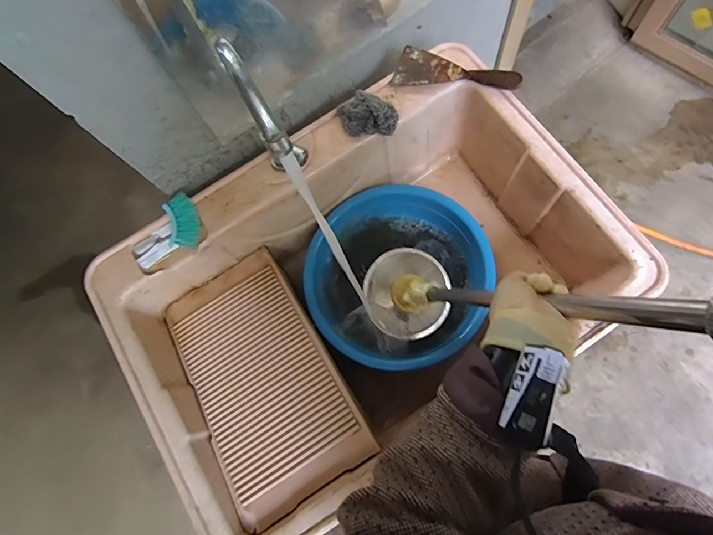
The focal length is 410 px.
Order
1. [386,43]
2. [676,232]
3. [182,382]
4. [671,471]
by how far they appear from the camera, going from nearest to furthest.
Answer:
[182,382] → [386,43] → [671,471] → [676,232]

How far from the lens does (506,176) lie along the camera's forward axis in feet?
2.651

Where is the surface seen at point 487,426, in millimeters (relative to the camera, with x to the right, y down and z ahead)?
(101, 122, 310)

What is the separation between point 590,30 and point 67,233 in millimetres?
2272

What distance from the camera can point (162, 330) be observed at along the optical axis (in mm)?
761

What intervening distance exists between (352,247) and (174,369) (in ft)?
1.296

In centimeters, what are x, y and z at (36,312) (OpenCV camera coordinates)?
(-117.6, 16.9, 158.0)

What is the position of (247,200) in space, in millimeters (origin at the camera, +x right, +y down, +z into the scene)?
(-185, -115, 723)

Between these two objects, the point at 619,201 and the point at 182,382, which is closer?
the point at 182,382

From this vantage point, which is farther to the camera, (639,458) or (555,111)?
(555,111)

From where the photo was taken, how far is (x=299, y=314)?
725mm

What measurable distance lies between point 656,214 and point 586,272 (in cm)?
99.1

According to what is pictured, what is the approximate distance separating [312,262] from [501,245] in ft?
1.333

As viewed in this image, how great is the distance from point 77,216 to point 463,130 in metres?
1.742

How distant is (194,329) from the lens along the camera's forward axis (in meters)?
0.781

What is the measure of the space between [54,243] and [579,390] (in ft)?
6.774

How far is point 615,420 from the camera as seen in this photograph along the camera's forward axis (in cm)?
125.6

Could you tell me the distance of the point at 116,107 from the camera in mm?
572

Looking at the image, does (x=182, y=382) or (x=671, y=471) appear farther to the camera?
(x=671, y=471)

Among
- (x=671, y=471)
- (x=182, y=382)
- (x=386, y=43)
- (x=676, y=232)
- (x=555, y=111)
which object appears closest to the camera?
(x=182, y=382)

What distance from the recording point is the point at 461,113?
79.4 centimetres

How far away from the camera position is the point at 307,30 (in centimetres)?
64.7

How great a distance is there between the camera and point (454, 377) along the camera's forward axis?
34.6 centimetres
